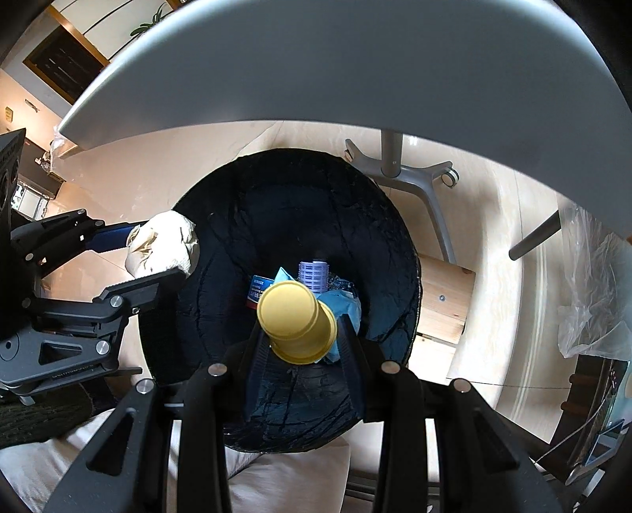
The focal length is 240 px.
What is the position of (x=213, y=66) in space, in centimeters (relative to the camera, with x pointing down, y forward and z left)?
(-4.7, 4.0, 2.2)

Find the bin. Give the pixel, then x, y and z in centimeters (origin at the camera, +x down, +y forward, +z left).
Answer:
[221,221], at (-4.7, 24.2, 8.7)

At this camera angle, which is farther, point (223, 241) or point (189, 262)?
point (223, 241)

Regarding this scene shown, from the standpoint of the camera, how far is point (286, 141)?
1.01 meters

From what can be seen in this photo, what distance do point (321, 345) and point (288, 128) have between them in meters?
1.15

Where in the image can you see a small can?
(259, 290)

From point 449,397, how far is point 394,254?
0.392 feet

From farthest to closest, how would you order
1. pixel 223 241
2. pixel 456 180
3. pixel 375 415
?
pixel 456 180 > pixel 223 241 > pixel 375 415

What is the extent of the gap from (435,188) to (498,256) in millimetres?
358

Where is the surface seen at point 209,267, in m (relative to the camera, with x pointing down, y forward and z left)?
(0.001, 0.264, 0.110)

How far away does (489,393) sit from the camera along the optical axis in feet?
1.94

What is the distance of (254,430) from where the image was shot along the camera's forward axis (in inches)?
6.17

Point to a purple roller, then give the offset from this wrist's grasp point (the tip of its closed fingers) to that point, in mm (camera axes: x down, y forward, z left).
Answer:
[314, 272], offset (-27, 199, -12)

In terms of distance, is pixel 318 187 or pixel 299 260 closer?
pixel 318 187

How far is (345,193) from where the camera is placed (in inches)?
7.19

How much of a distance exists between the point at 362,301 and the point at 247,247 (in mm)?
163

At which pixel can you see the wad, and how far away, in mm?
(164, 247), 128 mm

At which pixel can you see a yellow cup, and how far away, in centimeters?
(296, 316), 9.4 centimeters

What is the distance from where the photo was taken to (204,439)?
1.79 inches

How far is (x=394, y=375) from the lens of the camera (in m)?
0.07

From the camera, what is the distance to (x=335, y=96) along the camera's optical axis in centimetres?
4.2

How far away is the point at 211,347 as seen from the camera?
245 millimetres
